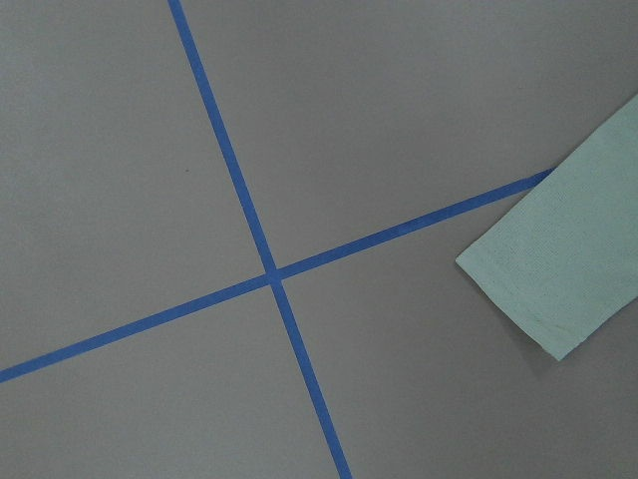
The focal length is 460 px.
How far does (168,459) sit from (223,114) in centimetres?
30.3

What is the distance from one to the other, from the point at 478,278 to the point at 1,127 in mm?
440

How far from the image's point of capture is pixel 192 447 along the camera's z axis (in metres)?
0.399

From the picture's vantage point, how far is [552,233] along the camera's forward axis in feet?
1.297

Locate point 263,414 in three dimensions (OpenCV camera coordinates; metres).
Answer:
(-0.048, 0.148, 0.399)

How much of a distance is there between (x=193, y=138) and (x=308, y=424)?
0.267 meters

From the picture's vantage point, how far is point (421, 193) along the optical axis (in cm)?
40.1

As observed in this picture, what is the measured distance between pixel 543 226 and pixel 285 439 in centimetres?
28.7

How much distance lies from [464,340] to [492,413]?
0.066 meters

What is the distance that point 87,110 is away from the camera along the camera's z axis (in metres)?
0.410

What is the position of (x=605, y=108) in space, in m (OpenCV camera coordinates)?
(0.248, -0.116, 0.400)

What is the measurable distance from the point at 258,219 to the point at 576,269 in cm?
27.5

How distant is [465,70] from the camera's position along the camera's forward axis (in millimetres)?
403

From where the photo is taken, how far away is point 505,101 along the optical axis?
40.2 cm

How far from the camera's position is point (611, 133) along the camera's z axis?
0.396 m

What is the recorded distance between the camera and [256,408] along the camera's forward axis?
1.309 ft

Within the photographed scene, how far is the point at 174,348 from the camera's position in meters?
0.402

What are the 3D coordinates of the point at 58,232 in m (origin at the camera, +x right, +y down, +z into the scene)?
(-0.230, -0.009, 0.407)
